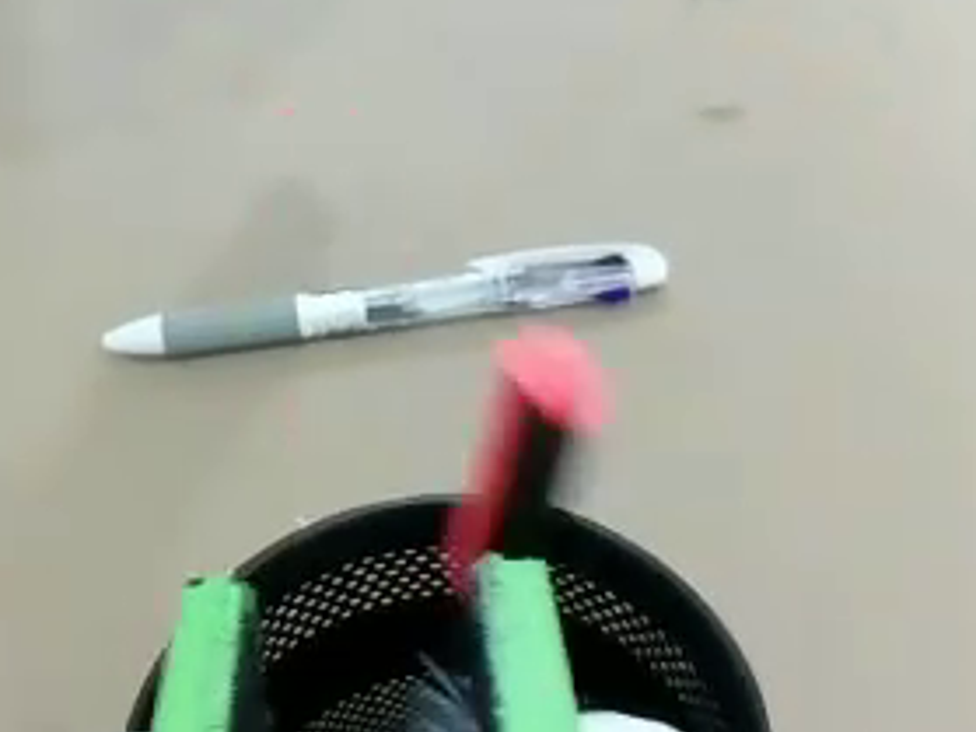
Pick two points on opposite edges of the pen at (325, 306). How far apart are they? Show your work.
Actual size ≈ 14.2 cm
Edge pixels: (105, 335), (664, 264)
Size in pixels = √((664 - 105)² + (335 - 264)²) = 563 px
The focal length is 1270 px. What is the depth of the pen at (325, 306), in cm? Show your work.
Depth = focal length × actual size / size in pixels = 1270 × 14.2 / 563 = 32.0 cm
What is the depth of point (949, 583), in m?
0.256
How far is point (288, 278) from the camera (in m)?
0.332
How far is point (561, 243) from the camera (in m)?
0.329
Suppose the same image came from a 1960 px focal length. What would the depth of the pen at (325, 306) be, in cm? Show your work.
Depth = focal length × actual size / size in pixels = 1960 × 14.2 / 563 = 49.4 cm
